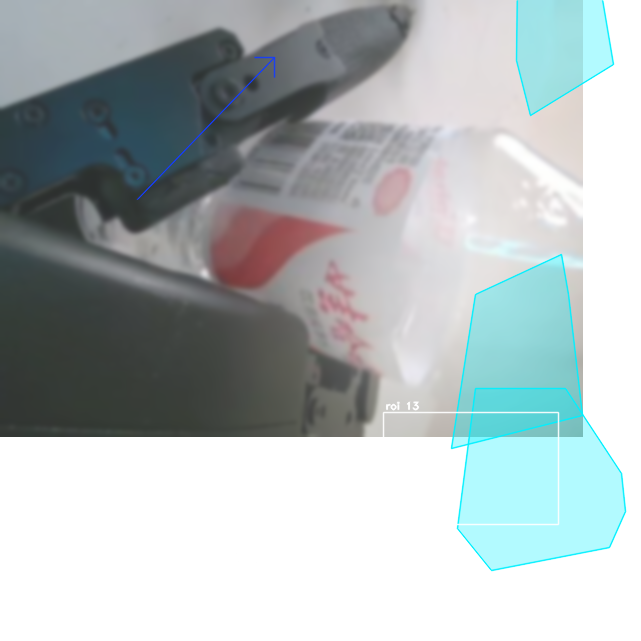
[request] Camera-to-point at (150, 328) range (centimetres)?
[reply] It's about 6.2 cm away.
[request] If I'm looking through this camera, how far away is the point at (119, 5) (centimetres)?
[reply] 14.9 cm from the camera.
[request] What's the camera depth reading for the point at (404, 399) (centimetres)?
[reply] 56.4 cm from the camera.
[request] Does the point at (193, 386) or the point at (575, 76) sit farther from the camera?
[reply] the point at (575, 76)
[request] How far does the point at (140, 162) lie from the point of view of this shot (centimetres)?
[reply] Roughly 7.5 cm from the viewpoint.
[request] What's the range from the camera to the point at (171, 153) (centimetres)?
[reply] It's 7.7 cm away.
